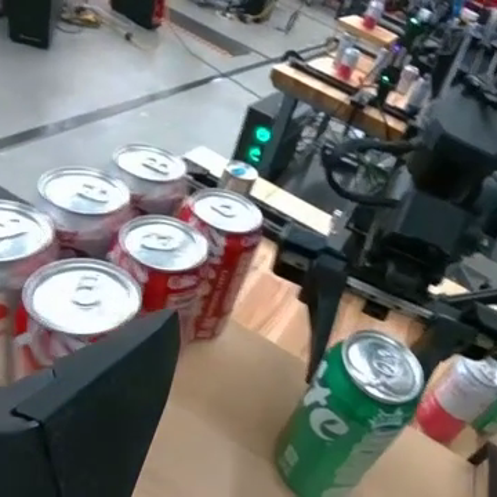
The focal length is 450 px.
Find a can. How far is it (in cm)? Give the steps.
Pixel: (348, 407)
Edge pixels: (303, 394), (392, 443)
Size in the image = √((392 − 303)² + (443 − 394)²) = 102 px
Real size ≈ 6.2 cm
Distance = focal length × real size / size in the image = 450 × 6.2 / 102 = 27.4 cm
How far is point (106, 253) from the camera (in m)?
0.297
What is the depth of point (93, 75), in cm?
302.1
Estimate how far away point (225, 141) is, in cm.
297.8
